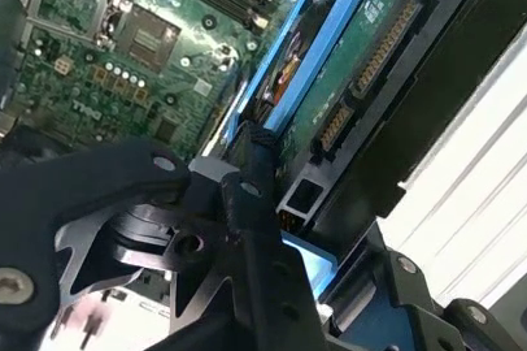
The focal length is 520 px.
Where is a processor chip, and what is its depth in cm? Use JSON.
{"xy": [146, 38], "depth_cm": 41.8}
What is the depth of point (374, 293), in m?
0.12
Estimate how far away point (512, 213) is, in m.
0.52
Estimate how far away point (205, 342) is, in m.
0.08
